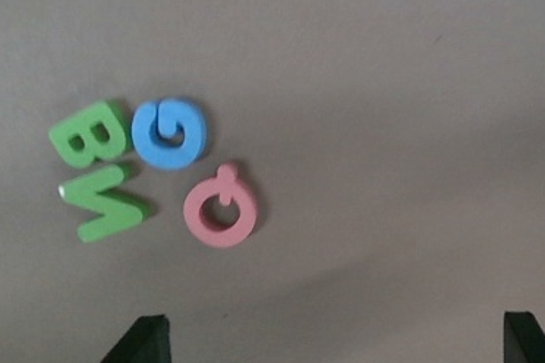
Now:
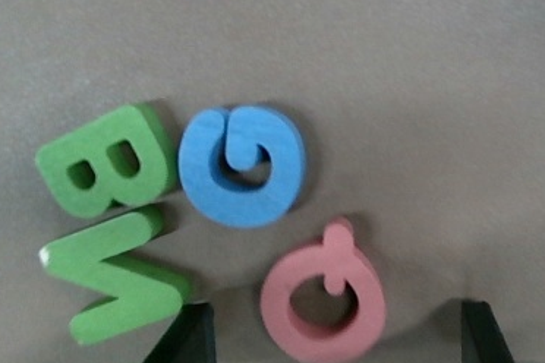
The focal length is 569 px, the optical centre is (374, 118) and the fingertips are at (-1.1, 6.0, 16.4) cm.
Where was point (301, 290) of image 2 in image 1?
[207, 203]
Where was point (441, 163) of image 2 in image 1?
[286, 129]
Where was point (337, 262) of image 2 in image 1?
[226, 187]
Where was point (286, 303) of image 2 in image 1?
[198, 212]
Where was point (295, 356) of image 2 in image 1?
[205, 242]
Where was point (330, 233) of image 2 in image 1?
[221, 171]
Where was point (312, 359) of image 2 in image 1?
[216, 243]
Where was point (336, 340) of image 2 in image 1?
[229, 231]
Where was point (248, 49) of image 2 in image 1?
[168, 66]
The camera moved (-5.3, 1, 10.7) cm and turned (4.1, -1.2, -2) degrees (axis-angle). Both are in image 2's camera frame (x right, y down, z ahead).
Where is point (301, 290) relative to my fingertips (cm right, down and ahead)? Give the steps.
Match in image 1: (207, 203)
Lens distortion: small
Corrected for the turn = (207, 203) rotated by (-4.1, 1.2, 2) degrees = (214, 239)
Parallax in x = 214 - 301 = -87 px
Pixels from centre = 214 - 374 = -160 px
Depth = (focal length * move right - pixels from centre * move ahead) / parallax = (569 * (-5.3) - (-160) * 10.7) / (-87) = (-3015.7 - (-1712)) / (-87) = -1303.7 / (-87) = 15.0 cm
Right of the camera = (x - centre x) * depth / focal length = (301 - 374) * 15.0 / 569 = -1.9 cm
Down from the camera = (y - centre y) * depth / focal length = (290 - 118) * 15.0 / 569 = 4.5 cm
Offset = (right, down, depth) - fingertips = (-1.9, 4.5, 15.0) - (-1.1, 6.0, 16.4) = (-0.8, -1.5, -1.4) cm
Is that point where the fingertips would close? maybe
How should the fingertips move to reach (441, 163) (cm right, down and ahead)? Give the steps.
Match in image 1: (286, 129)
Lens distortion: small
Corrected for the turn = (286, 129) rotated by (-4.1, 1.2, 2) degrees = (297, 167)
Parallax in x = 297 - 441 = -144 px
Pixels from centre = 297 - 374 = -77 px
Depth = (focal length * move right - pixels from centre * move ahead) / parallax = (569 * (-5.3) - (-77) * 10.7) / (-144) = (-3015.7 - (-823.9)) / (-144) = -2191.8 / (-144) = 15.2 cm
Right of the camera = (x - centre x) * depth / focal length = (441 - 374) * 15.2 / 569 = 1.8 cm
Down from the camera = (y - centre y) * depth / focal length = (163 - 118) * 15.2 / 569 = 1.2 cm
Offset = (right, down, depth) - fingertips = (1.8, 1.2, 15.2) - (-1.1, 6.0, 16.4) = (2.9, -4.8, -1.2) cm
Is that point where the fingertips would close? no
